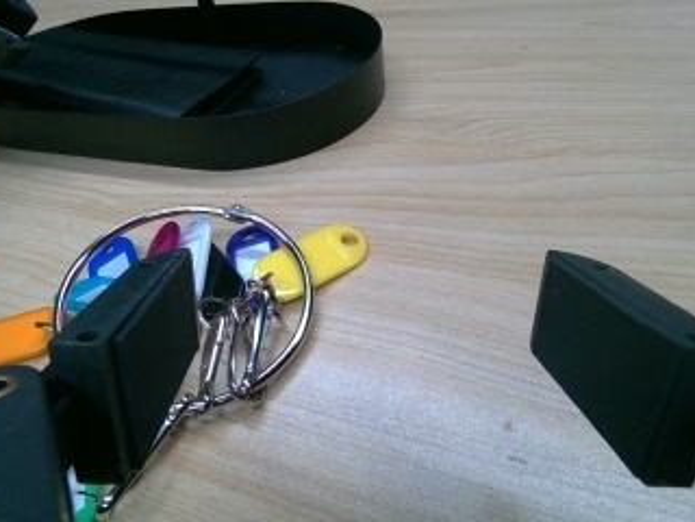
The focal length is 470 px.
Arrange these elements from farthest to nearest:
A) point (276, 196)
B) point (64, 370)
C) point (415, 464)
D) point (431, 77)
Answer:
point (431, 77), point (276, 196), point (415, 464), point (64, 370)

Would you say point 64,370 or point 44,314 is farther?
point 44,314

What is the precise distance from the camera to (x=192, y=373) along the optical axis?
0.15m

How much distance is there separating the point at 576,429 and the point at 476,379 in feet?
0.09

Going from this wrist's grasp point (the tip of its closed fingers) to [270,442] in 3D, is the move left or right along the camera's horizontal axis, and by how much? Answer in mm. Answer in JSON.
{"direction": "left", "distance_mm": 26}

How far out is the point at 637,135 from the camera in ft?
0.72

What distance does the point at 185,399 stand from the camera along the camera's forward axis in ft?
0.45

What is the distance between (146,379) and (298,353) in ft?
0.28

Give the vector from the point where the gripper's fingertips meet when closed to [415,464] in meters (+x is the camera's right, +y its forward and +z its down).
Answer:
(0.014, 0.014, 0.048)

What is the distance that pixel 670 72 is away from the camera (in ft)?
0.84

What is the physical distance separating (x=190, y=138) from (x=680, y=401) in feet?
0.72

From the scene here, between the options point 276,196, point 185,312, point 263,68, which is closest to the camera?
point 185,312

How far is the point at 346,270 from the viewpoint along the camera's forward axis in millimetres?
178

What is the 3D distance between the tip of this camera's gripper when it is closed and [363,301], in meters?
0.06

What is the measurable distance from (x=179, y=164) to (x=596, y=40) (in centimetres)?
26.1

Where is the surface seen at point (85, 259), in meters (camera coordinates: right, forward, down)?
(-0.096, 0.169, 0.000)

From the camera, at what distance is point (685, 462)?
0.227 feet

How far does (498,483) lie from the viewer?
12.1cm

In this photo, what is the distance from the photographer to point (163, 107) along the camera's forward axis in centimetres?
24.6

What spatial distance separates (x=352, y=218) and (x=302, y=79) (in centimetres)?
14.4

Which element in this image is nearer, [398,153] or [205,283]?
[205,283]

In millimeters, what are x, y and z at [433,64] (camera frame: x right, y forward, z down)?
(54, 301, -124)

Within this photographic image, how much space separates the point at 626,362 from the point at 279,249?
4.98 inches

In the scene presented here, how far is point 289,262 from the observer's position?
175 millimetres

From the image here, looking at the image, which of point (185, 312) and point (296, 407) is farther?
point (296, 407)

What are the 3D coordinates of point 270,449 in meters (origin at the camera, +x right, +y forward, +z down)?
(-0.022, 0.133, 0.054)

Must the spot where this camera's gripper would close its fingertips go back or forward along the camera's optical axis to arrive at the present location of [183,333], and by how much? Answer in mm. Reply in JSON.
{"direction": "back", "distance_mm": 21}
